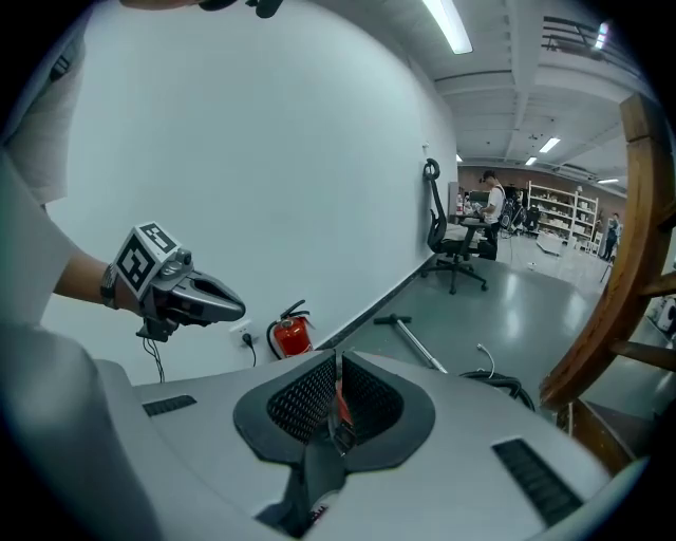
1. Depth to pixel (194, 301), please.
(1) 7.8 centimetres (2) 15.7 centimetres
(2) 15.7 centimetres
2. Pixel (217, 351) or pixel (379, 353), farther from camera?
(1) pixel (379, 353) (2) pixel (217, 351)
(1) pixel (379, 353)
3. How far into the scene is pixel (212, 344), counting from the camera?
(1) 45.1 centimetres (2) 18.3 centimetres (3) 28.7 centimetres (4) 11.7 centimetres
(1) 45.1 centimetres
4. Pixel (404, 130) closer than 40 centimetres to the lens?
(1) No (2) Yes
(1) No
